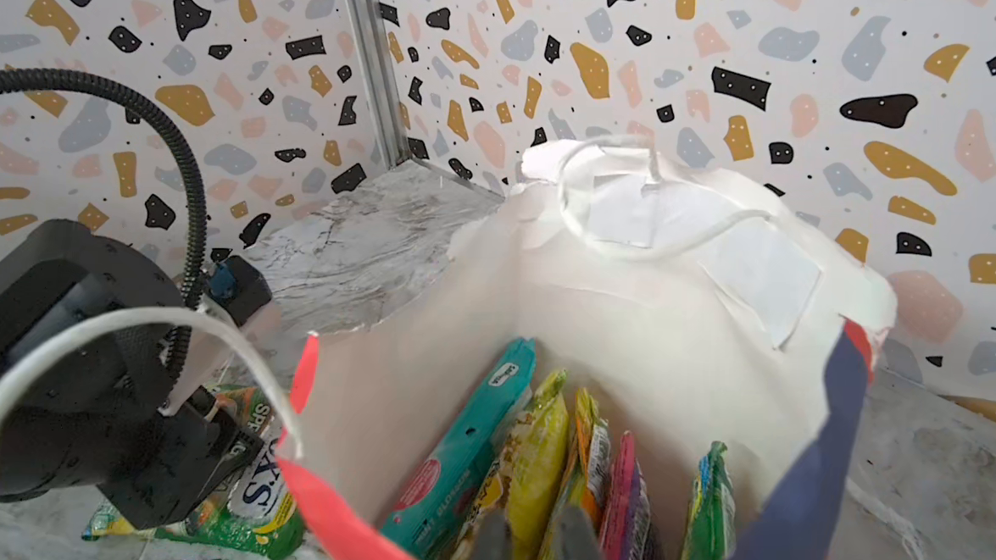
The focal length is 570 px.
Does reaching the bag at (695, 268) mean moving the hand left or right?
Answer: Right.
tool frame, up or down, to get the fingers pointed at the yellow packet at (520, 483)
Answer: Down.
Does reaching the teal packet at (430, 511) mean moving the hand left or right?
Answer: Left.
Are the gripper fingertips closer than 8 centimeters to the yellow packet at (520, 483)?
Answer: No.
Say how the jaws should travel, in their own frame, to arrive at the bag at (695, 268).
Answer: Right: 7.5 centimeters / down: 4.9 centimeters / forward: 15.5 centimeters.
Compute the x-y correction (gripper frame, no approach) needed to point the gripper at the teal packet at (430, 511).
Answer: Left: 4.8 centimeters / down: 16.0 centimeters.
